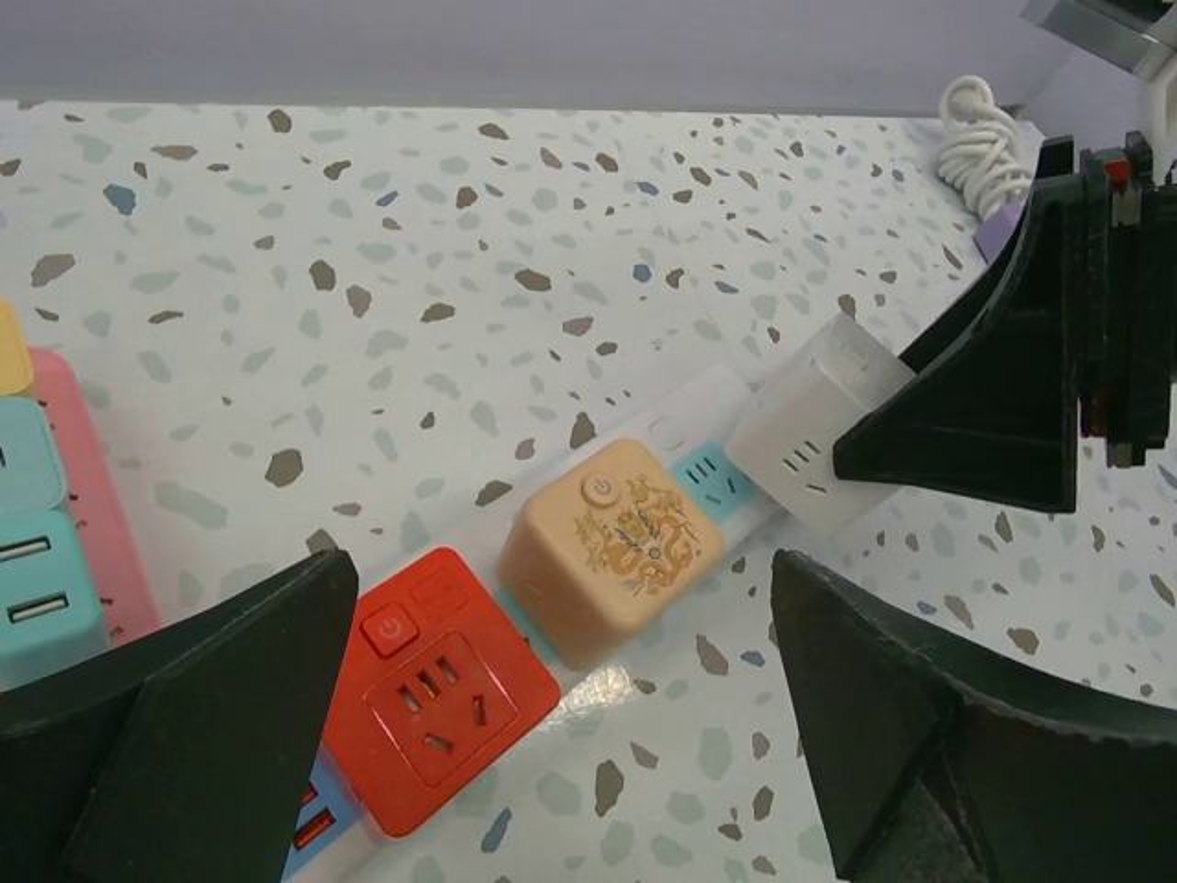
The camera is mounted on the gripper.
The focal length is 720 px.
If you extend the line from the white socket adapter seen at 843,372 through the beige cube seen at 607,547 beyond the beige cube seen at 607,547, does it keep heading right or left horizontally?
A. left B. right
A
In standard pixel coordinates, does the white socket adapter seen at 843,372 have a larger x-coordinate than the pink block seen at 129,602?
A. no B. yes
B
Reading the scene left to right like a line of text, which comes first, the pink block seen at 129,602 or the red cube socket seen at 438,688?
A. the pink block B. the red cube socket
A
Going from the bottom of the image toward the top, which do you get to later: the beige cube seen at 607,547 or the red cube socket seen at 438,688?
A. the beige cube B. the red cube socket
A
